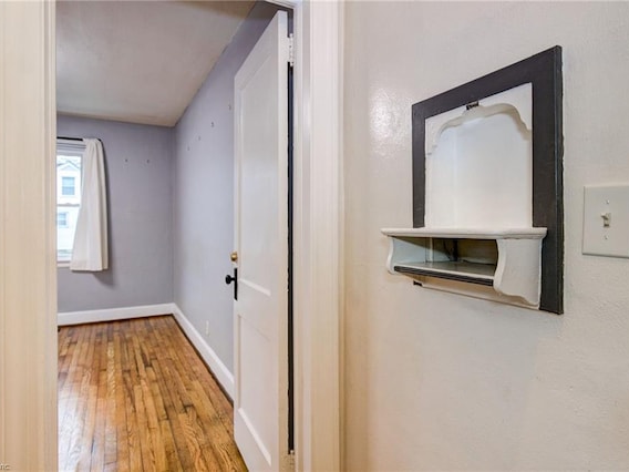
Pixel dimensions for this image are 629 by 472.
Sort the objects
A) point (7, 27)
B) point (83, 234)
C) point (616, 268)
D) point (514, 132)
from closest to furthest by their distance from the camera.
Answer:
1. point (616, 268)
2. point (514, 132)
3. point (7, 27)
4. point (83, 234)

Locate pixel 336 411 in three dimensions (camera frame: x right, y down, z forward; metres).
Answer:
(0.08, 0.61, 1.29)

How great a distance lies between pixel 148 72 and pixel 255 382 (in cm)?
270

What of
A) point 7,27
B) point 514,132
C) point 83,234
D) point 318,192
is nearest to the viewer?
point 514,132

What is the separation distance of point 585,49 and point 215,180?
278cm

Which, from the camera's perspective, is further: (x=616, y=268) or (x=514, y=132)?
(x=514, y=132)

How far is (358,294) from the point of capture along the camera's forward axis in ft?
4.03

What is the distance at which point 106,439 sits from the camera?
7.10 feet

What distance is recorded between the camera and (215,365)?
3018 millimetres

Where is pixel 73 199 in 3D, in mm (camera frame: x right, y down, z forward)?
(-2944, -441, 4628)

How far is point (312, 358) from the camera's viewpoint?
49.3 inches

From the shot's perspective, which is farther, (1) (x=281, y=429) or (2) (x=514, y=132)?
(1) (x=281, y=429)

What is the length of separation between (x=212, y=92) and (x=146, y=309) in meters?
3.08

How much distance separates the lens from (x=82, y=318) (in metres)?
4.56

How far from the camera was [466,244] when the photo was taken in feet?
2.87

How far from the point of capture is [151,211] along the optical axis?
16.0 ft

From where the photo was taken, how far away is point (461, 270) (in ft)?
2.49

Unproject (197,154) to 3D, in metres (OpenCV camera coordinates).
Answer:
(-1.14, -0.80, 3.67)

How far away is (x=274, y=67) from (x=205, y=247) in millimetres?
2228

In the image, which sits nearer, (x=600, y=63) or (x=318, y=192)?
(x=600, y=63)

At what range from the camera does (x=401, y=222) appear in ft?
3.35

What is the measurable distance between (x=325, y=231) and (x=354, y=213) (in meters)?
0.12

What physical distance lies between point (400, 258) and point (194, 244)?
3250 mm
